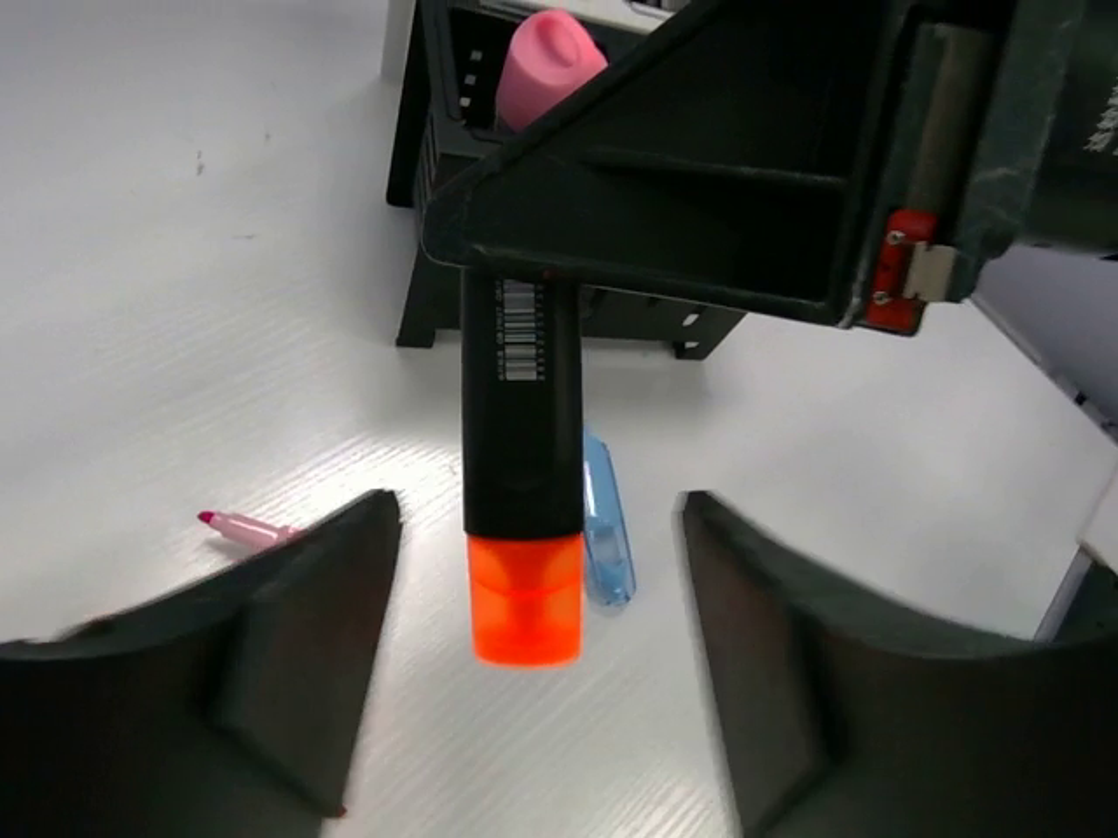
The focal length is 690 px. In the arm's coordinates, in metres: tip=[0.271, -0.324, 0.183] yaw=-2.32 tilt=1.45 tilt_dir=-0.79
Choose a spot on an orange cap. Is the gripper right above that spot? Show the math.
Orange cap: pixel (526, 601)
Spot straight below the gripper: (537, 503)
Offset right in the image ≈ 0.002 m
Offset up in the image ≈ -0.017 m
Image right, in the arm's axes = (cos(yaw), sin(yaw)) = (cos(-2.32), sin(-2.32)) = (-0.681, -0.732)
Image up, in the arm's axes = (-sin(yaw), cos(yaw)) = (0.732, -0.681)
Move = offset right × image right + offset up × image up = 0.002 × (-0.681, -0.732) + (-0.017) × (0.732, -0.681) = (-0.014, 0.010) m
New position = tip + move = (0.271, -0.324) + (-0.014, 0.010) = (0.257, -0.314) m
Distance to move = √((-0.014)² + 0.010²) = 0.017 m
Lined up (within 0.02 m)? 0.017 < 0.02, so yes
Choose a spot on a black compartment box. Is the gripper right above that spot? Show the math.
Black compartment box: pixel (425, 294)
Spot straight below the gripper: (537, 503)
Offset right in the image ≈ -0.022 m
Offset up in the image ≈ 0.157 m
Image right, in the arm's axes = (cos(yaw), sin(yaw)) = (cos(-2.32), sin(-2.32)) = (-0.681, -0.732)
Image up, in the arm's axes = (-sin(yaw), cos(yaw)) = (0.732, -0.681)
Move = offset right × image right + offset up × image up = -0.022 × (-0.681, -0.732) + 0.157 × (0.732, -0.681) = (0.130, -0.091) m
New position = tip + move = (0.271, -0.324) + (0.130, -0.091) = (0.401, -0.415) m
Distance to move = √(0.130² + (-0.091)²) = 0.159 m
Lined up (within 0.02 m)? 0.159 ≥ 0.02, so no
